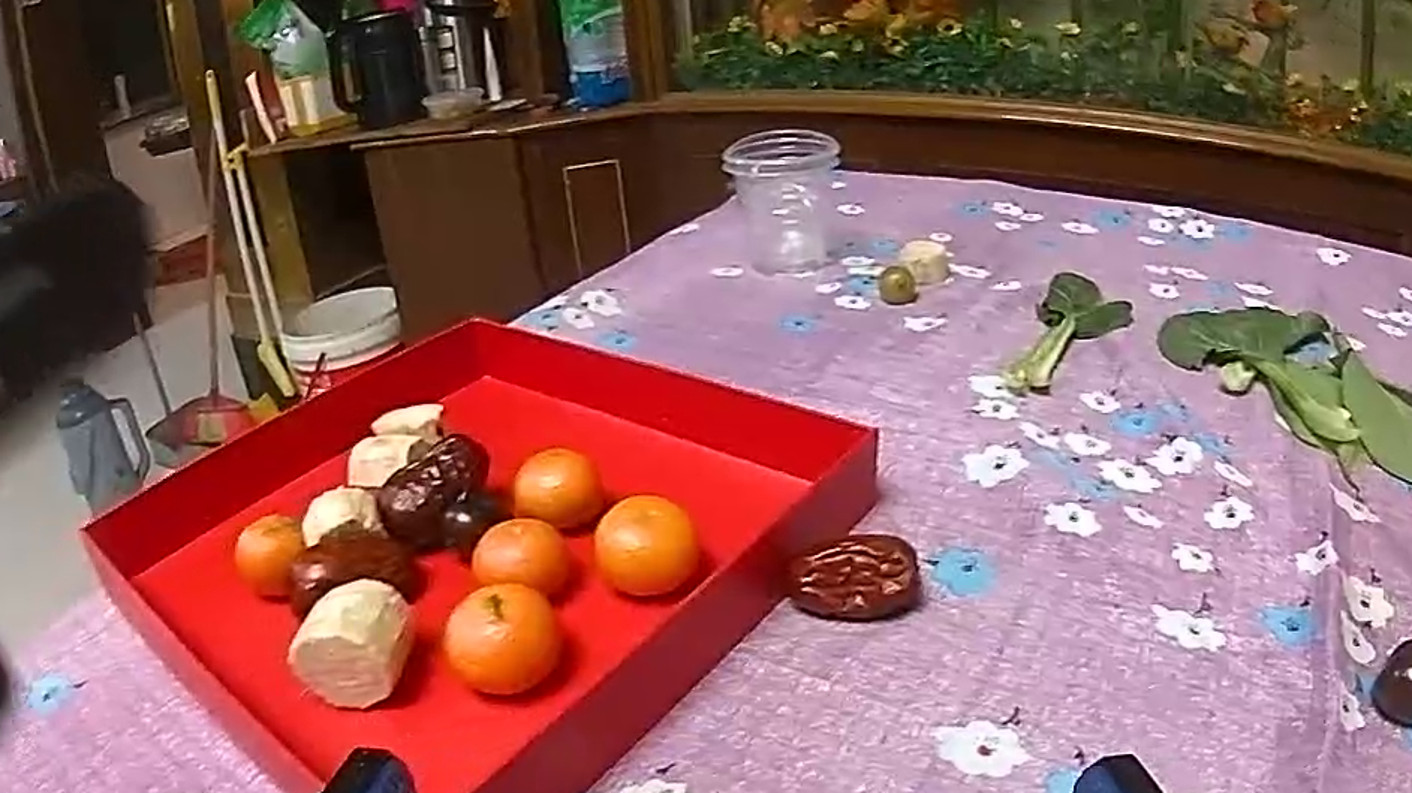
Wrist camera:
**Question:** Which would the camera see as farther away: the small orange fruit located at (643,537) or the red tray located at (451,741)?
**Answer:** Farther: the small orange fruit

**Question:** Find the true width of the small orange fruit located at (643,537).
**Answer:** Somewhere near 3.5 cm.

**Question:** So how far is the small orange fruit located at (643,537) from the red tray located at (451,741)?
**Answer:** About 9.3 cm apart.

